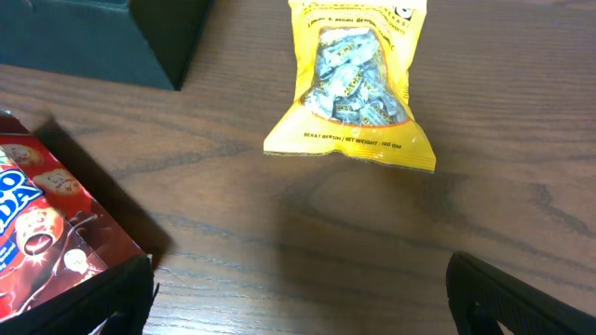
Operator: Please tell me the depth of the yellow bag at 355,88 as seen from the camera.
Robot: 7.9 in
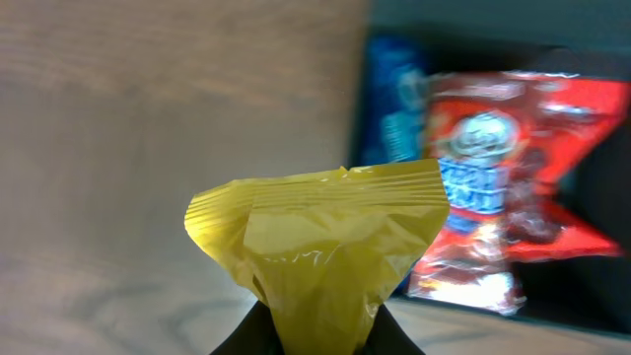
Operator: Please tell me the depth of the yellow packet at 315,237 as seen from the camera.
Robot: 2.8 in
